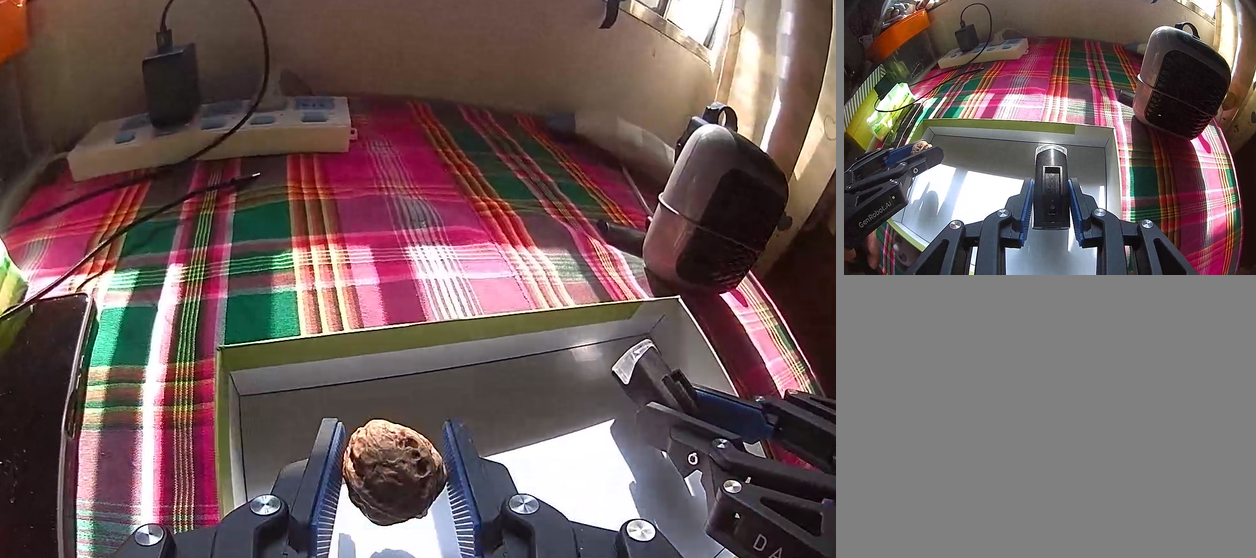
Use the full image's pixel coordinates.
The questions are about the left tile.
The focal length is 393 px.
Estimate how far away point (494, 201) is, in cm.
28.0
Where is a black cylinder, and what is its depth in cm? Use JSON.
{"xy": [644, 368], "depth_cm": 15.2}
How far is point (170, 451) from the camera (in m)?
0.138
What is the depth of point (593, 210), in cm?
30.4
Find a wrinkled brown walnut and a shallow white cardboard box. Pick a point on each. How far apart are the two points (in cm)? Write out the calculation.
Wrinkled brown walnut: at (393, 470), depth: about 10.1 cm
Shallow white cardboard box: at (424, 353), depth: about 16.4 cm
Difference in the image plane: about 3.1 cm
Depth difference = 16.4 - 10.1 = 6.3 cm
Distance = sqrt(difference in the image plane^2 + depth difference^2) = sqrt(3.1^2 + 6.3^2) = 7.0 cm
